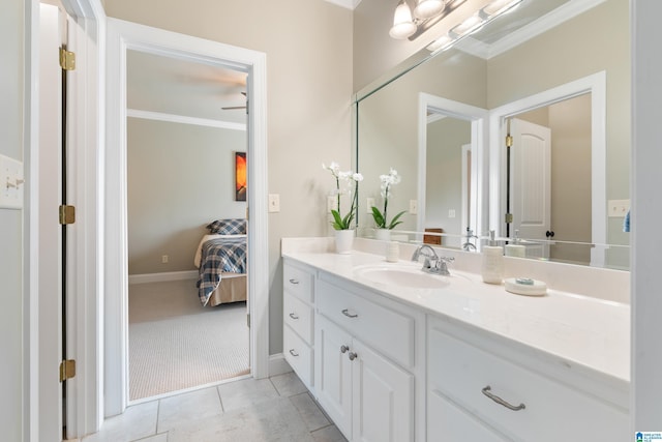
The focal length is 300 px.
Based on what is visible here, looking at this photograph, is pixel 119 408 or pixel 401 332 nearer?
pixel 401 332

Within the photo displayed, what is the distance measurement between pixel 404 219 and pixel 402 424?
1.19 m

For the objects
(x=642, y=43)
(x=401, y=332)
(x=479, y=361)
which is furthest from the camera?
(x=401, y=332)

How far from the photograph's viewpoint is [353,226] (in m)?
2.31

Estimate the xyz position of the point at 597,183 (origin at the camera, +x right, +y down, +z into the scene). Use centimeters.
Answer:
(88, -12, 100)

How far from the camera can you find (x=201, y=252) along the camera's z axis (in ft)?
14.1

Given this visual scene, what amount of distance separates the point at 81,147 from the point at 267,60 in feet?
3.90

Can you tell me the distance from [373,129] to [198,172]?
12.0ft

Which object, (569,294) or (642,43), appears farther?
(569,294)

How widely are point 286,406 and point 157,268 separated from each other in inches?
152

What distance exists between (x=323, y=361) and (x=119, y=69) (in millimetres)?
1855

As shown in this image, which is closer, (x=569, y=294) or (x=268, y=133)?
(x=569, y=294)

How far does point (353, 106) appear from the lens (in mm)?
2307

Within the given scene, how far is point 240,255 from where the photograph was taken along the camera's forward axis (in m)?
3.54

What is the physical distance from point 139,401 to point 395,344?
1.63 m

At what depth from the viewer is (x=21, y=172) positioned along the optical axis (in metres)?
0.74

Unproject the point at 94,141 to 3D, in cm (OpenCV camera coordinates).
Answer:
(-116, -39, 149)

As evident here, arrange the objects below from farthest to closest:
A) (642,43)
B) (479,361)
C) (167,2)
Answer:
1. (167,2)
2. (479,361)
3. (642,43)

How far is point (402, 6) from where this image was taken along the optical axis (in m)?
1.75

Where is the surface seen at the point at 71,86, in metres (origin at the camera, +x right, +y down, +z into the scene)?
(-1.23, -0.64, 1.45)

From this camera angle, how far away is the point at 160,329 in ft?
9.23

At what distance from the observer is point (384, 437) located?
1038 mm

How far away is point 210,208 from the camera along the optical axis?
198 inches
